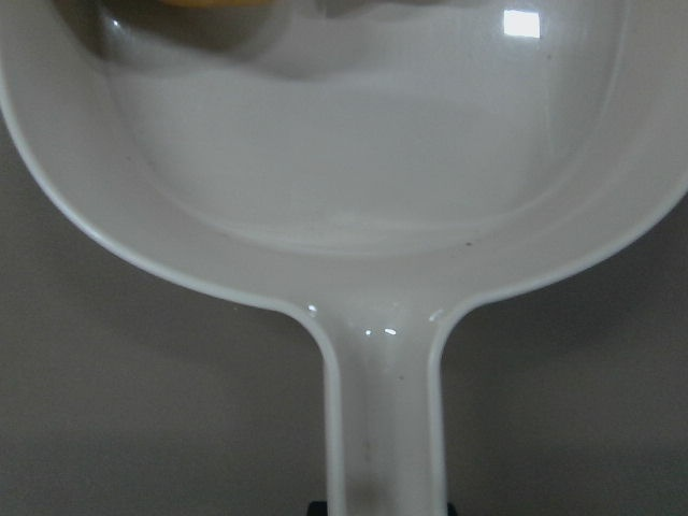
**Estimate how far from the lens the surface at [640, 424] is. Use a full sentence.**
The range from the camera to the surface at [640, 424] is 0.216 metres.

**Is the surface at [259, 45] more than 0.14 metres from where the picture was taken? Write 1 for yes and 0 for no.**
1

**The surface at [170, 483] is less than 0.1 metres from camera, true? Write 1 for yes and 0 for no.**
0

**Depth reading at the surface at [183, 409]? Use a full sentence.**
Seen from the camera, the surface at [183, 409] lies at a depth of 0.205 metres.

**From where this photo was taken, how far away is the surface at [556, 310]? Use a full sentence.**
The surface at [556, 310] has a depth from the camera of 0.210 metres.

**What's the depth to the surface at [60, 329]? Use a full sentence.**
From where the picture was taken, the surface at [60, 329] is about 0.199 metres away.

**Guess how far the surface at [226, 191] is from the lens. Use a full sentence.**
Measured from the camera, the surface at [226, 191] is 0.187 metres away.

